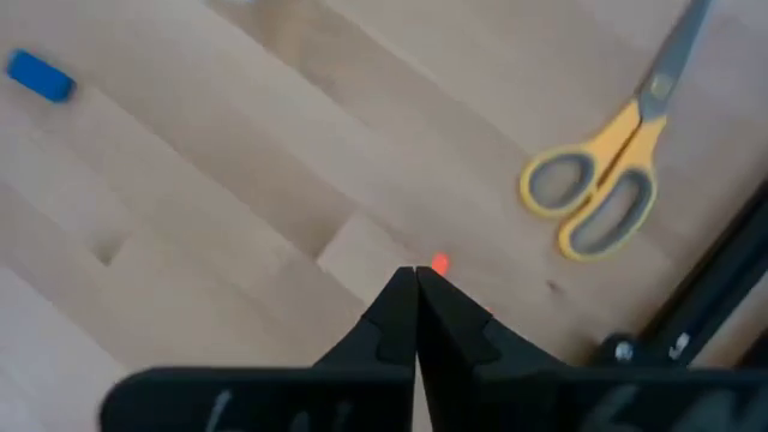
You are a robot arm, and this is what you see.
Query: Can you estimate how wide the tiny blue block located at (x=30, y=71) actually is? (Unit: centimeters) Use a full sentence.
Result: A gripper closing on the tiny blue block located at (x=30, y=71) needs an opening of about 2.1 centimeters.
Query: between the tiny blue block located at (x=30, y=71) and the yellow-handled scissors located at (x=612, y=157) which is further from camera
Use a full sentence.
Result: Of the tiny blue block located at (x=30, y=71) and the yellow-handled scissors located at (x=612, y=157), the camera is farther from the tiny blue block.
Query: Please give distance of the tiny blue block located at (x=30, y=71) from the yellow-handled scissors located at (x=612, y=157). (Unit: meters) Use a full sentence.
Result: The distance from the tiny blue block located at (x=30, y=71) to the yellow-handled scissors located at (x=612, y=157) is 0.398 meters.
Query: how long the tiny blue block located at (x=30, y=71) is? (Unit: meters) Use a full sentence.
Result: The maximum extent of the tiny blue block located at (x=30, y=71) is roughly 0.049 meters.
